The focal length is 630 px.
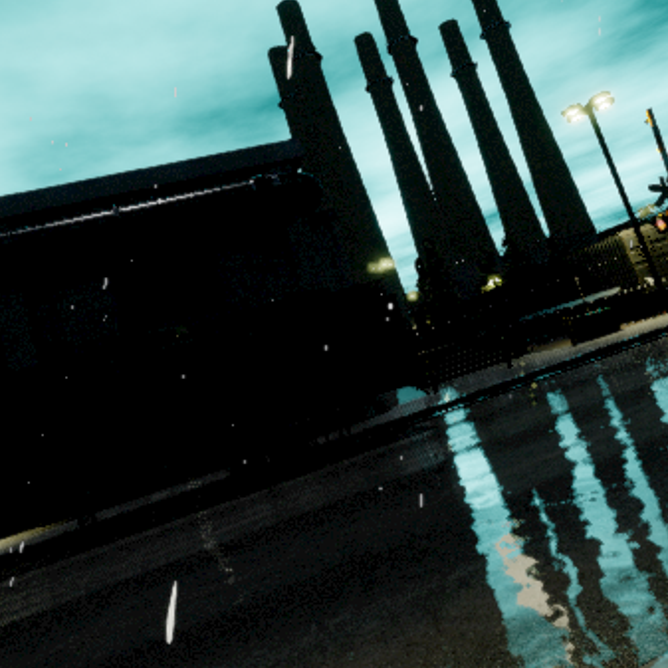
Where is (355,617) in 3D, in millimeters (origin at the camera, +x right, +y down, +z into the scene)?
(202, 2420, 5878)

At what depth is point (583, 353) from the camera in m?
20.7

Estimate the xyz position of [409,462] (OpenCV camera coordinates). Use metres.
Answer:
(1.49, 2.43, 12.74)

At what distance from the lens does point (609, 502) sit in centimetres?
665

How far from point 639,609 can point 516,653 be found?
863 millimetres

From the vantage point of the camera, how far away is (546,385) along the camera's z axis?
18087 mm

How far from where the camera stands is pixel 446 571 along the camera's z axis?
20.5 ft

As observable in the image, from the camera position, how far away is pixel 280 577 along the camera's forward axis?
7.83 meters

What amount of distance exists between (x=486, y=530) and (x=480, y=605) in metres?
1.87

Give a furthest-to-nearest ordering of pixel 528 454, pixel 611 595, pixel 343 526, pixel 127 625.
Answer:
pixel 528 454
pixel 343 526
pixel 127 625
pixel 611 595

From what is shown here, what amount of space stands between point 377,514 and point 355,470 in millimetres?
4515

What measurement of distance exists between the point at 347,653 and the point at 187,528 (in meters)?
8.94

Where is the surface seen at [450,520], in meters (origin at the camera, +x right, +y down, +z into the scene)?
(1.41, 2.17, 7.88)

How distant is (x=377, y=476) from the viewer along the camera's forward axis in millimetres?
12357

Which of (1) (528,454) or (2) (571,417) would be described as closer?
(1) (528,454)

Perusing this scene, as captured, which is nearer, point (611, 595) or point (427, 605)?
point (611, 595)

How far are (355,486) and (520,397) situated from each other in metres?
7.05

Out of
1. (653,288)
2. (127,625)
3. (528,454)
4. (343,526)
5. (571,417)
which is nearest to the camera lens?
(127,625)

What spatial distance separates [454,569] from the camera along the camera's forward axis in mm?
6219

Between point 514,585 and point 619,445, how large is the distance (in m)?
4.21

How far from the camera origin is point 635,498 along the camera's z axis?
6518mm

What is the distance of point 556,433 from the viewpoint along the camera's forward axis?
11.0 m

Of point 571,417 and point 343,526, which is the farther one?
point 571,417
